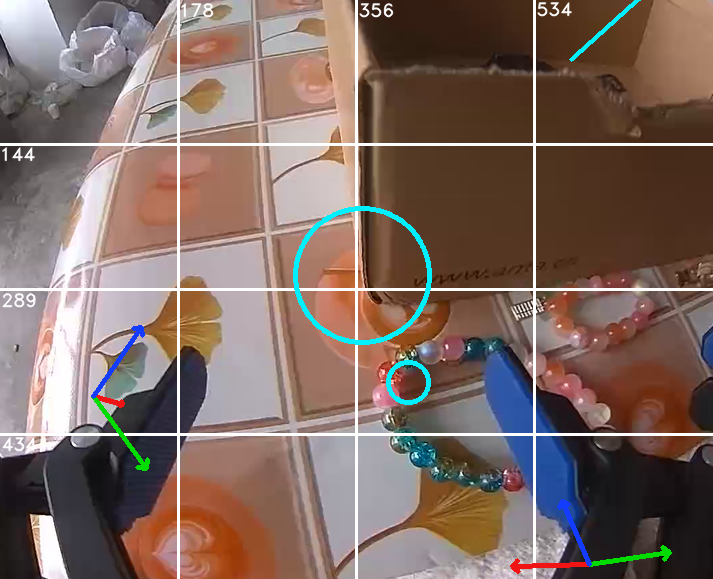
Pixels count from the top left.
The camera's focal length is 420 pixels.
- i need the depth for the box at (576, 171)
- about 11 centimeters
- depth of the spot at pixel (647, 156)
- about 11 centimeters
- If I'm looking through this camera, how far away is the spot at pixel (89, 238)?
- about 20 centimeters
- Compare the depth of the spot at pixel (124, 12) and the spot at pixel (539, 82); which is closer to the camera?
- the spot at pixel (539, 82)
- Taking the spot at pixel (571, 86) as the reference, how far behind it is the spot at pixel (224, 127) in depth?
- about 17 centimeters
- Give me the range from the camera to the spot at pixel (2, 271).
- about 77 centimeters
